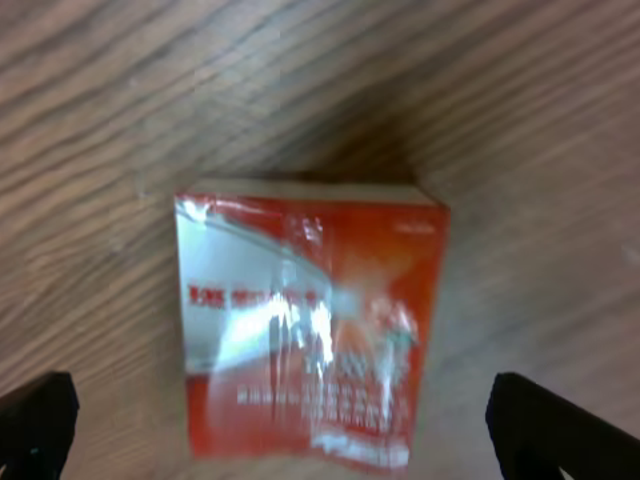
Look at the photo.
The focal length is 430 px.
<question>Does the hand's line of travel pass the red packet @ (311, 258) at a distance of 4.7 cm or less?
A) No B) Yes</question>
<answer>B</answer>
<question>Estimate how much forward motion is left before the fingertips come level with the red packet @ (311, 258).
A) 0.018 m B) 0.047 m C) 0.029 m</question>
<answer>C</answer>
